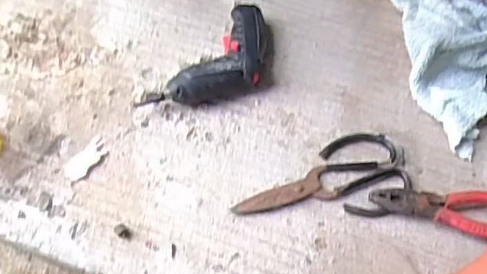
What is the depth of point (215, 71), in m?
0.591
